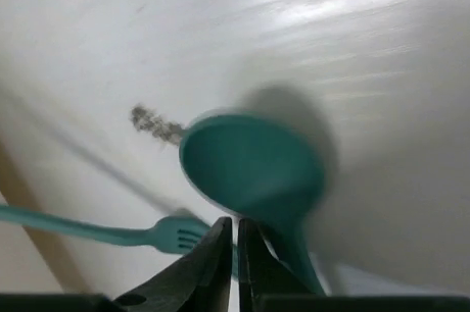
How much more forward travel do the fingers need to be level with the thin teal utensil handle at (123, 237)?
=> 1.7 cm
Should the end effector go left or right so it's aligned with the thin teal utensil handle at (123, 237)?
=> left
